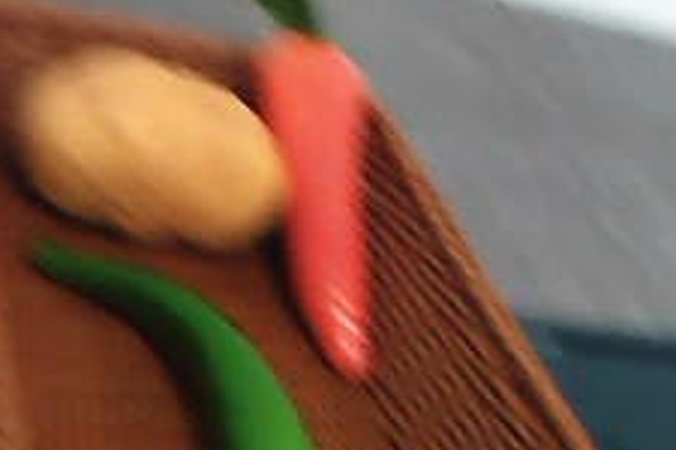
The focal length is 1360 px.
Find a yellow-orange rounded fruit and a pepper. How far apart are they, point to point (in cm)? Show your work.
Yellow-orange rounded fruit: at (151, 145), depth ≈ 46.7 cm
Pepper: at (259, 424), depth ≈ 41.1 cm
Difference across the image ≈ 10.6 cm
Depth difference = 46.7 − 41.1 = 5.6 cm
Distance = √(difference across the image² + depth difference²) = √(10.6² + 5.6²) = 12.0 cm
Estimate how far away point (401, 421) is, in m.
0.482
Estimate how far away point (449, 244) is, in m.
0.500
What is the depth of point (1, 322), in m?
0.439
